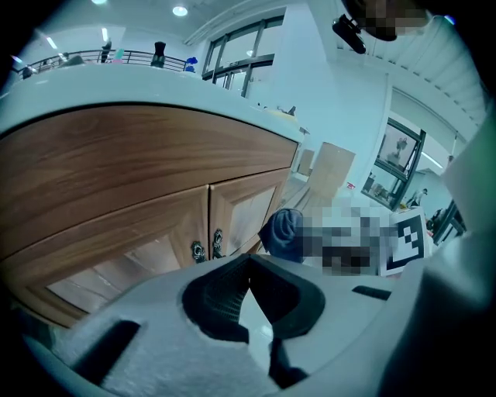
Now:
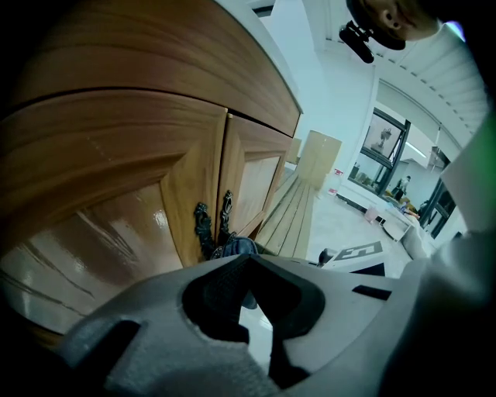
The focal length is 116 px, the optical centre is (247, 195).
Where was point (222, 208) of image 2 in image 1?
[214, 241]
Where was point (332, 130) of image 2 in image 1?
[345, 142]
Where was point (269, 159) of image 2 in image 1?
[262, 193]
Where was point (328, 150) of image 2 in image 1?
[341, 162]
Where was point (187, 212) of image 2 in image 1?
[186, 247]
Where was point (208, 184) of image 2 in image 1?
[200, 230]
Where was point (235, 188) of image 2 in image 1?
[225, 225]
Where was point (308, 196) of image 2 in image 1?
[317, 210]
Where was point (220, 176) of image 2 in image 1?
[209, 223]
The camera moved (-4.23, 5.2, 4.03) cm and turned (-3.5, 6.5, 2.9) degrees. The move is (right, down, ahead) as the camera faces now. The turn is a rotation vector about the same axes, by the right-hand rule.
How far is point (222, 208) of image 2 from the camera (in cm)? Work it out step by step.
Same point in image 1: (214, 241)
Lens distortion: small
Corrected for the turn = (214, 241) rotated by (3.5, -6.5, -2.9) degrees = (202, 237)
Parallax in y = 237 - 208 = 29 px
Pixels from centre = 237 - 195 = 42 px
Depth = (focal length * move down - pixels from centre * move ahead) / parallax = (116 * 5.2 - 42 * 4.03) / 29 = (603.2 - 169.26) / 29 = 433.94 / 29 = 15.0 cm
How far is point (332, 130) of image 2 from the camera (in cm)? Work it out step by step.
Same point in image 1: (345, 142)
Lens distortion: too large to triangulate
Depth ~ 164.4 cm
